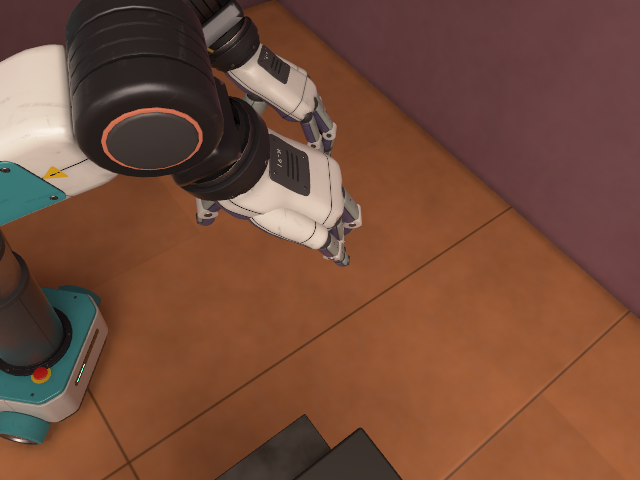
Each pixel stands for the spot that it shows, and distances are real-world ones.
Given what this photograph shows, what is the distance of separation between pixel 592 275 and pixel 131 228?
164.4 cm

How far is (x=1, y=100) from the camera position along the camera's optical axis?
0.263m

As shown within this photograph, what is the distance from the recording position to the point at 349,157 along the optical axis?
2.225m

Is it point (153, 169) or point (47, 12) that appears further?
point (47, 12)

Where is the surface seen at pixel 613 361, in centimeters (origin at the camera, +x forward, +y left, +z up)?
(181.4, -96.0, -39.8)

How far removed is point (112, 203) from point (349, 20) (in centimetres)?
127.8

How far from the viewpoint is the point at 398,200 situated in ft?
6.957

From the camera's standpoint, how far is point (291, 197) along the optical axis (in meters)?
0.372

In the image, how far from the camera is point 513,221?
2117 mm

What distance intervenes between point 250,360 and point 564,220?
1205 mm

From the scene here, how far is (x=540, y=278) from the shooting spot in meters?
1.977

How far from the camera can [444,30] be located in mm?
2018

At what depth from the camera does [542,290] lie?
1948 millimetres

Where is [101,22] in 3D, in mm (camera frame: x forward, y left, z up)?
(253, 100, 99)

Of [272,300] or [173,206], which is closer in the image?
[272,300]

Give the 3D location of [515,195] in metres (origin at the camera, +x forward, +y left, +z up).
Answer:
(2.113, -0.745, 0.170)

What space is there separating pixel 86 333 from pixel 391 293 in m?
0.956

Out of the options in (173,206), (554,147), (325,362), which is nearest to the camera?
(325,362)

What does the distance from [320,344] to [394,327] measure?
0.252m

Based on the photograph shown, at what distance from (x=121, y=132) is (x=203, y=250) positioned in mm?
1683

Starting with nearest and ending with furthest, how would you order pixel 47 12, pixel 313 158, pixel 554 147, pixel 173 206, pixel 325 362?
pixel 313 158, pixel 325 362, pixel 554 147, pixel 173 206, pixel 47 12

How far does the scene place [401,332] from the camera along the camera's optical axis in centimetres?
179.8
